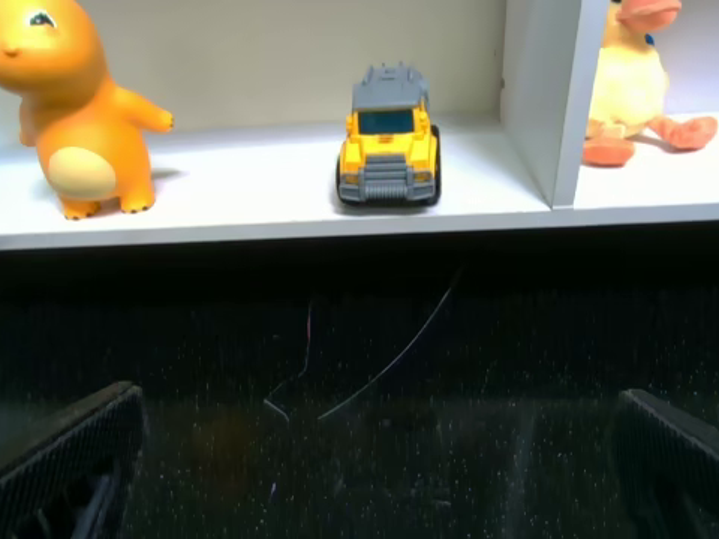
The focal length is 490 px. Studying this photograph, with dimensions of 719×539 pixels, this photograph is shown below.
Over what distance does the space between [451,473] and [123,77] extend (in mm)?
441

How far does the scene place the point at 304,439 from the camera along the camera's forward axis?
27.8cm

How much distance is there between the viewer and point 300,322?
367 millimetres

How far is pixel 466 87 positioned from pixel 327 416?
1.031 feet

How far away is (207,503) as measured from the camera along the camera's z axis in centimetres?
24.7

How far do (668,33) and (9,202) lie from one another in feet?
1.730

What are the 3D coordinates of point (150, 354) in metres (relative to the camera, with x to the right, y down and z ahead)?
(-0.152, 0.062, 0.349)

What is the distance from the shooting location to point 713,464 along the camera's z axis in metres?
0.071

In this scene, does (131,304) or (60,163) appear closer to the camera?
(60,163)

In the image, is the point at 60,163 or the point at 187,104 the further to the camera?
the point at 187,104

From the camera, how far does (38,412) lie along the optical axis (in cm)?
30.8

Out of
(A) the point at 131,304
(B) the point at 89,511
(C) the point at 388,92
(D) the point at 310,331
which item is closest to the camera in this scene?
(B) the point at 89,511

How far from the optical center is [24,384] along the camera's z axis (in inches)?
13.09

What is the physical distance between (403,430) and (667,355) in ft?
0.589

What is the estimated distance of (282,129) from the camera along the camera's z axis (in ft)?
1.490

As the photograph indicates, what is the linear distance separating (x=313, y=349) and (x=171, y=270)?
0.185 meters

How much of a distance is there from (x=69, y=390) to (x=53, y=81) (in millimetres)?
198

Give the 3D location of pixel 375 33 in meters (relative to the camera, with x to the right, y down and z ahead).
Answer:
(0.013, -0.203, 0.418)

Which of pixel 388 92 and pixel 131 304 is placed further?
pixel 131 304

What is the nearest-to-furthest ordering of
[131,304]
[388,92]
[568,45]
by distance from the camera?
[568,45], [388,92], [131,304]

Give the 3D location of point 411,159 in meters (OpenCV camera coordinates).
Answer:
(0.028, -0.061, 0.269)

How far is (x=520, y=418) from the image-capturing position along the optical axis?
0.280 m

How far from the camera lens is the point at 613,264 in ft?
1.320
